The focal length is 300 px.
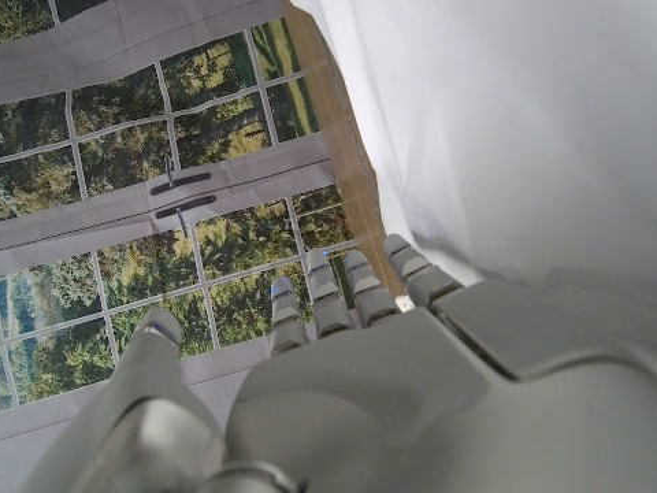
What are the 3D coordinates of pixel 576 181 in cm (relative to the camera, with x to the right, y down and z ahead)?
(6.2, -1.5, 8.6)

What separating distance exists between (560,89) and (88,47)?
0.870m

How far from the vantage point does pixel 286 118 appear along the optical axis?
0.618 metres

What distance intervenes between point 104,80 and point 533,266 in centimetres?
81.2

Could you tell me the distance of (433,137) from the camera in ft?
0.458

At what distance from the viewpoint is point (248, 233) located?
0.586 metres

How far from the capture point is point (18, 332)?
0.518 metres

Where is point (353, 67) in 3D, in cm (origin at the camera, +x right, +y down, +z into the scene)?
(1.5, -10.6, 20.2)

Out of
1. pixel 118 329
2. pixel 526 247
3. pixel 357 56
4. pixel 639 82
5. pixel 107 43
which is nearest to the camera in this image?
pixel 639 82

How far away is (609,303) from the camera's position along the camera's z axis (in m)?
0.088

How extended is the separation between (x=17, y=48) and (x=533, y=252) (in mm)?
991

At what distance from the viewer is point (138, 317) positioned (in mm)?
552

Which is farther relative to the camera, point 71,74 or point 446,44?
point 71,74

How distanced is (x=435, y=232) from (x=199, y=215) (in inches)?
20.49

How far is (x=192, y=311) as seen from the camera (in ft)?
1.846

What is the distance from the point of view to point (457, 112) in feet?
0.397

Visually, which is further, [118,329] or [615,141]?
[118,329]

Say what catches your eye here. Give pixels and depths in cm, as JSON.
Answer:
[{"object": "paper", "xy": [548, 137], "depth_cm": 9.0}]
